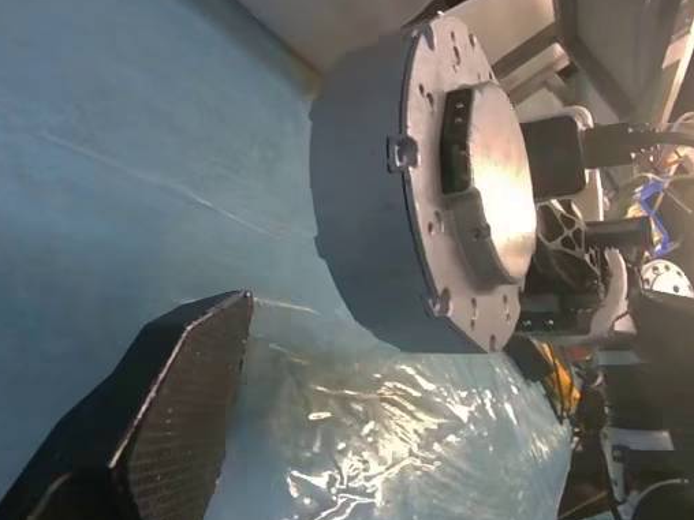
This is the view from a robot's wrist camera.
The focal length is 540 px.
Prompt: From the camera, how far is the spot at pixel (224, 206) in mm?
Response: 327

Prompt: If you stretched a string from the spot at pixel (375, 149) straight to the spot at pixel (623, 519), how long would it be in mm?
Response: 371

Prompt: Give me the range from the camera to the spot at pixel (660, 391). (in mm)
Response: 88

Prompt: The spot at pixel (622, 457): how much farther than the spot at pixel (375, 149) in mm?
Response: 237

Prompt: What's the as-the-crow-flies distance from the spot at pixel (399, 472) to the spot at pixel (212, 131) in mm?
Response: 260

